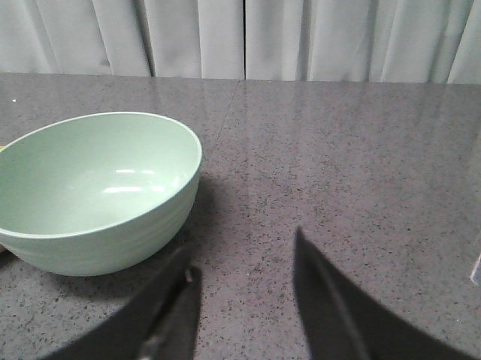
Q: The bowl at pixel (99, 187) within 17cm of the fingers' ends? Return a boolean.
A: False
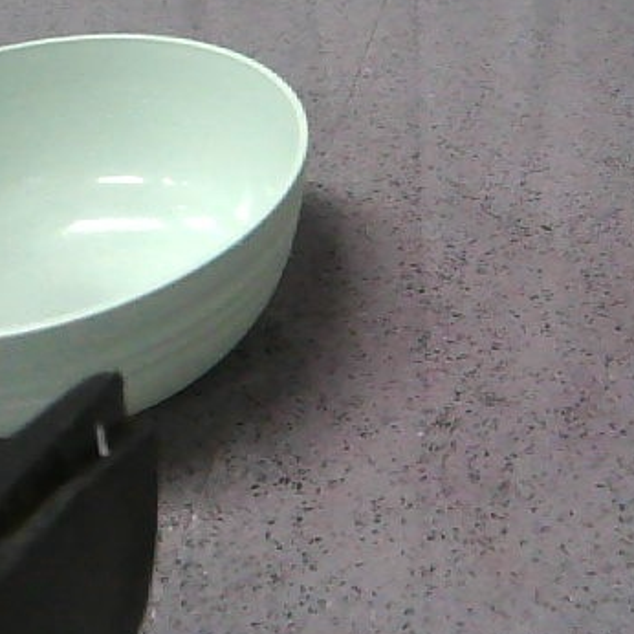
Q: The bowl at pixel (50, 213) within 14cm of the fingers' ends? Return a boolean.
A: False
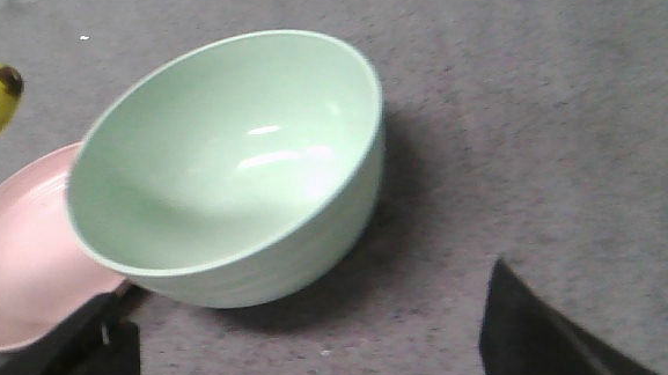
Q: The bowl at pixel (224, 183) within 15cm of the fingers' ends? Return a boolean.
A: False
